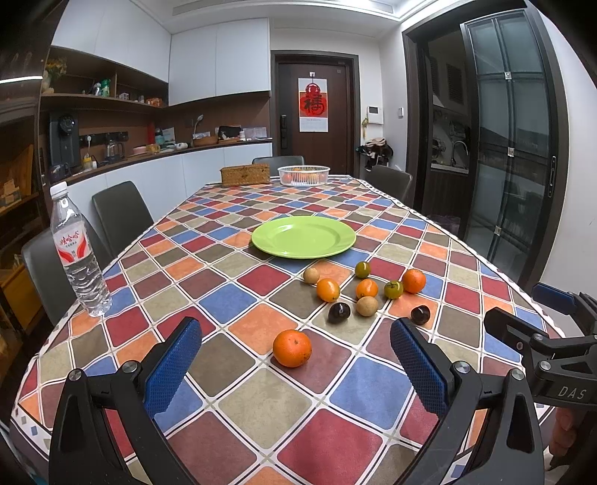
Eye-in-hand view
What is the distance between the camera and point <396, 252>? Tell me briefly.
Depth: 0.44 metres.

Point <287, 105> vs the orange at <292, 348>: is the first one nearer the camera? (yes/no)
No

For my depth test, please say which of point <309, 68> and point <136, 354> is the farther object. Tell me briefly.
point <309, 68>

From the camera's viewpoint, is point <434, 129> closer in than point <220, 341>? (yes/no)
No

How far off is point <454, 124> from whoever took this picture? Tell me briefly.
I'd estimate 2.11 metres.

